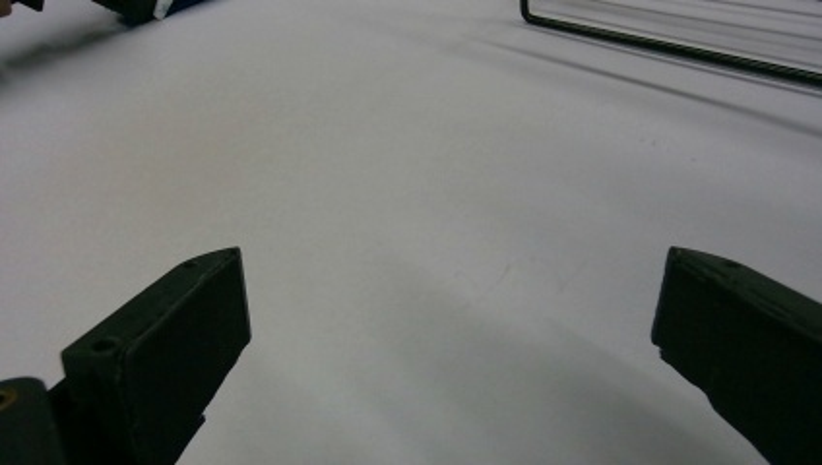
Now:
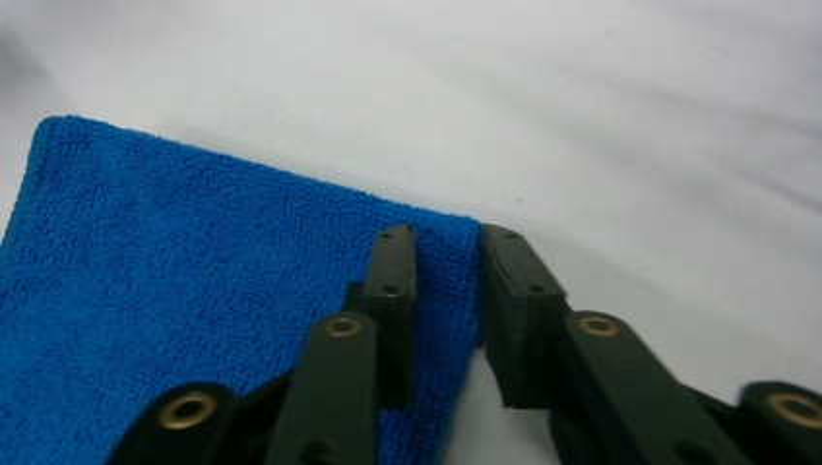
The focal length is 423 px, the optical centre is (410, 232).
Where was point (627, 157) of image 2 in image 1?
[426, 42]
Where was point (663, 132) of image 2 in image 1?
[445, 31]
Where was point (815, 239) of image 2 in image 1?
[497, 57]
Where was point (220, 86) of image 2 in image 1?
[219, 42]
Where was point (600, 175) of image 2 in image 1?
[413, 49]
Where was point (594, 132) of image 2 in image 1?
[413, 35]
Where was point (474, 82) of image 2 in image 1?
[359, 24]
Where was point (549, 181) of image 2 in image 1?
[389, 54]
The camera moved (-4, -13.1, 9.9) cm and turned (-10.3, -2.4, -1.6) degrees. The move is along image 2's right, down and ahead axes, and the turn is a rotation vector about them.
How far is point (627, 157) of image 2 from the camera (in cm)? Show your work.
Same point in image 1: (426, 42)
Lens distortion: small
Corrected for the turn = (426, 42) rotated by (10.3, 2.4, 1.6) degrees = (454, -58)
Parallax in y = -58 − 157 = -215 px
Pixels from centre = -58 − 232 = -290 px
Depth = (focal length × move down − pixels from centre × move ahead) ÷ parallax = (423 × (-13.1) − (-290) × 9.9) ÷ (-215) = (-5541.3 − (-2871)) ÷ (-215) = -2670.3 ÷ (-215) = 12.4 cm
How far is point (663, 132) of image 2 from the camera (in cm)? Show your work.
Same point in image 1: (445, 31)
Lens distortion: small
Corrected for the turn = (445, 31) rotated by (10.3, 2.4, 1.6) degrees = (475, -72)
Parallax in y = -72 − 132 = -204 px
Pixels from centre = -72 − 232 = -304 px
Depth = (focal length × move down − pixels from centre × move ahead) ÷ parallax = (423 × (-13.1) − (-304) × 9.9) ÷ (-204) = (-5541.3 − (-3009.6)) ÷ (-204) = -2531.7 ÷ (-204) = 12.4 cm
